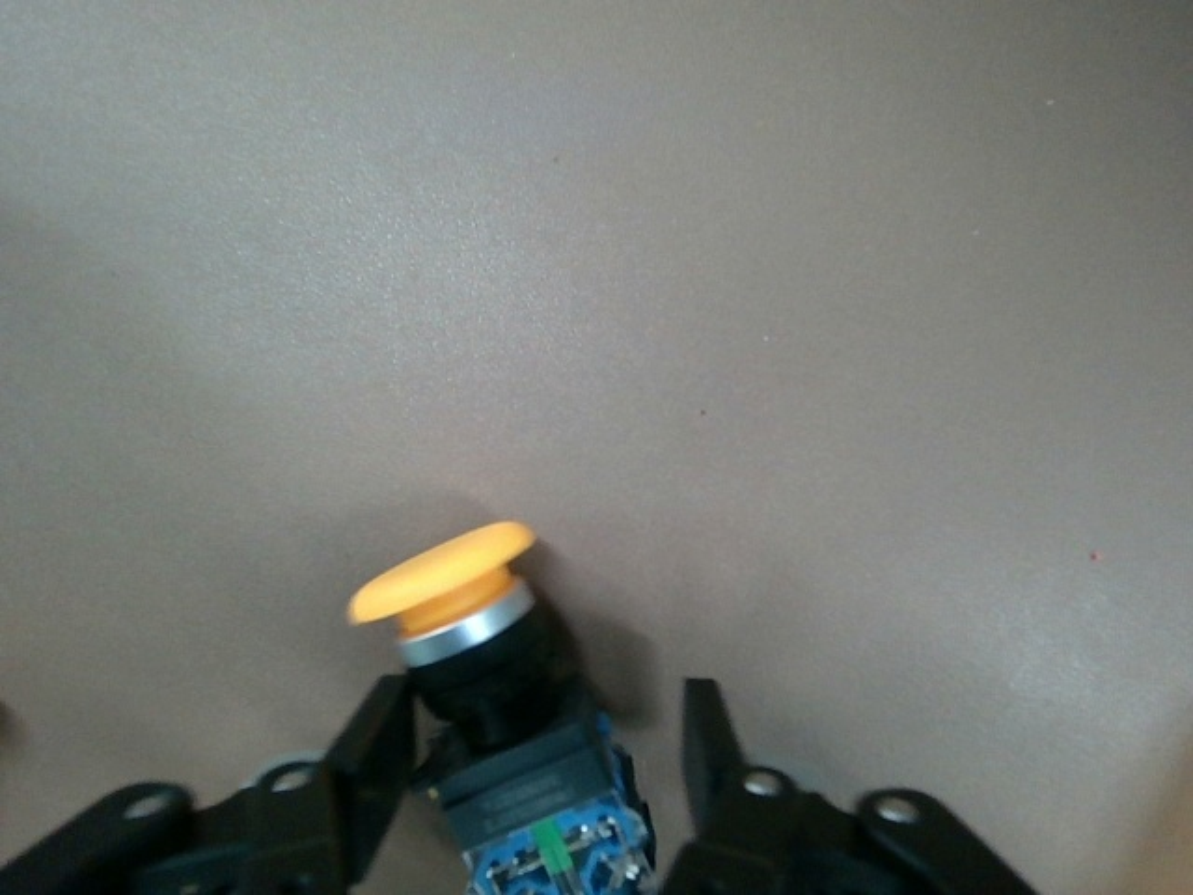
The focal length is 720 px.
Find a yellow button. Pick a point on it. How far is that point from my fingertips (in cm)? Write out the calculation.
Where the fingertips would meet: at (553, 713), depth ≈ 16.4 cm
Yellow button: at (450, 582), depth ≈ 14.0 cm
Forward = object depth - fingertip depth = 14.0 - 16.4 = -2.4 cm
Right of the fingertips ≈ -1.8 cm
Down from the fingertips ≈ -3.4 cm
Total distance = √(forward² + right² + down²) = √((-2.4)² + (-1.8)² + (-3.4)²) = 4.5 cm
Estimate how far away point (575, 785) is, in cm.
14.1
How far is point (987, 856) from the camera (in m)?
0.096
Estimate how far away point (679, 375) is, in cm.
17.1
